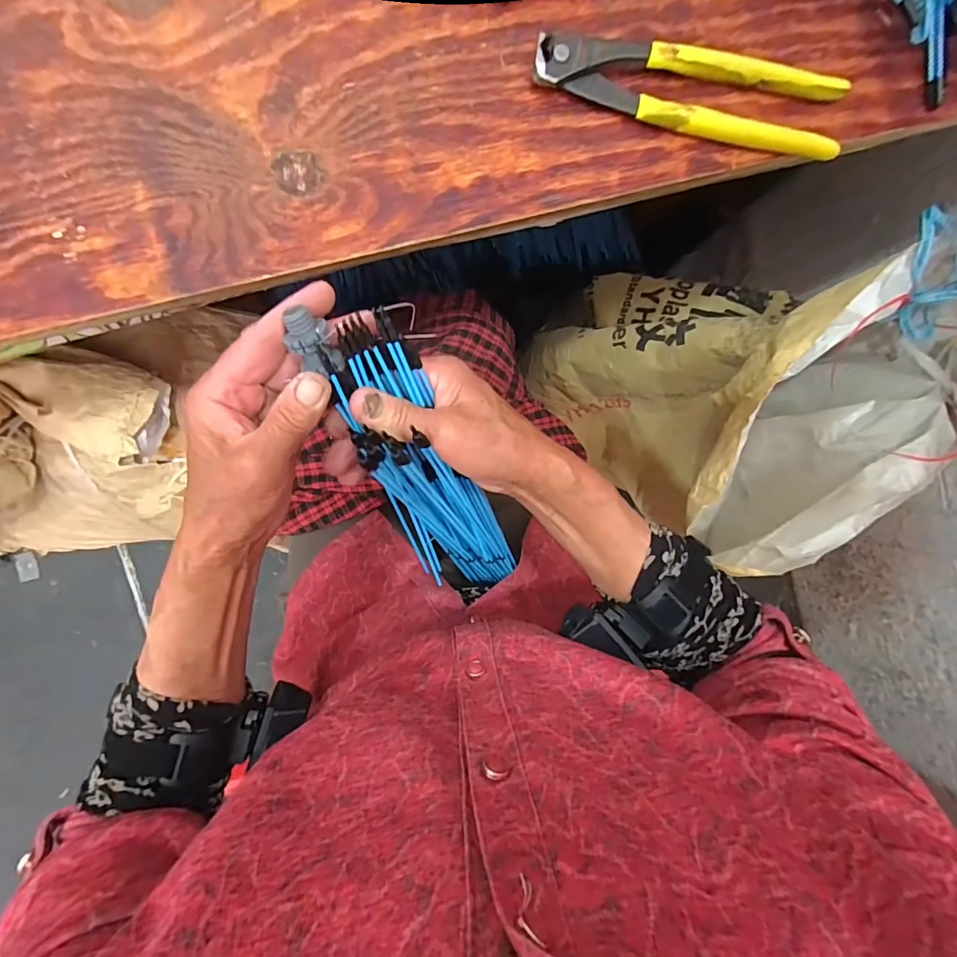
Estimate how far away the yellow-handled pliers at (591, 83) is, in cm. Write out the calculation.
Edges: (535, 77), (840, 145)
Actual span across the line of sight ≈ 19.9 cm
Span in pixels = sqrt((840 - 535)^2 + (145 - 77)^2) = 312 px
Focal length ≈ 480 px
Depth = focal length * actual span / span in pixels = 480 * 19.9 / 312 = 30.6 cm
